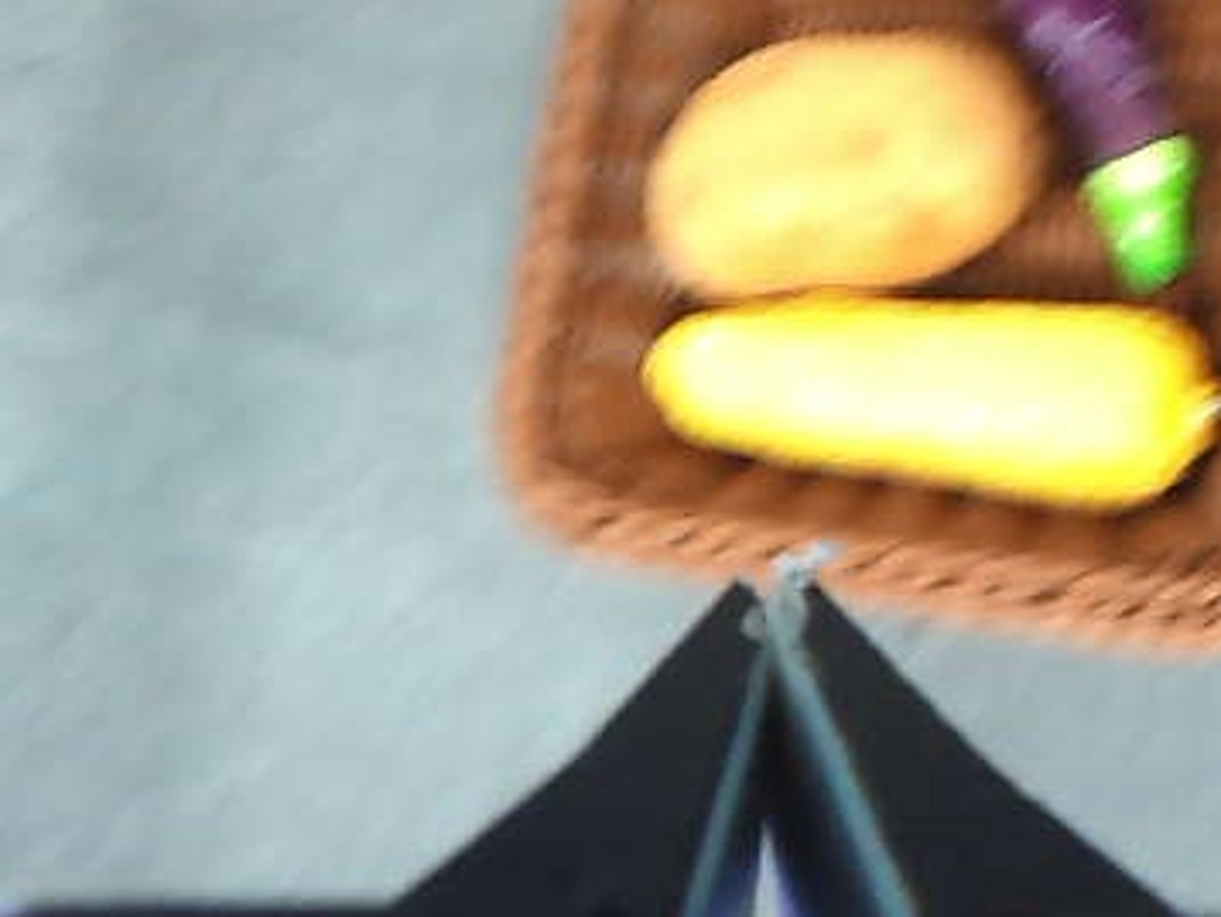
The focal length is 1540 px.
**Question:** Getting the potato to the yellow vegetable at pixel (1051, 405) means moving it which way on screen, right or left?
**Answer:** Right

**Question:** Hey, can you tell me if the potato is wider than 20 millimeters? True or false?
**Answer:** True

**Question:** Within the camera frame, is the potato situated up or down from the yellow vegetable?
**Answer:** Up

